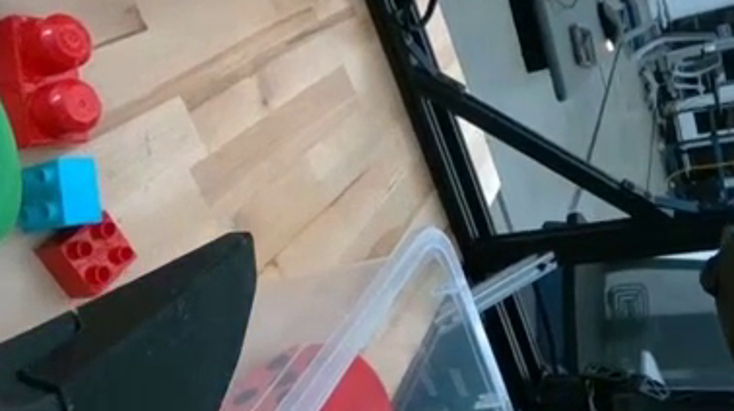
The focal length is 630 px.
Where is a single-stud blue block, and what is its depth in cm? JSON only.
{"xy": [59, 181], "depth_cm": 28.7}
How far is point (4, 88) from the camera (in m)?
0.30
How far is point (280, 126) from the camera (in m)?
0.48
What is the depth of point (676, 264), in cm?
235.5
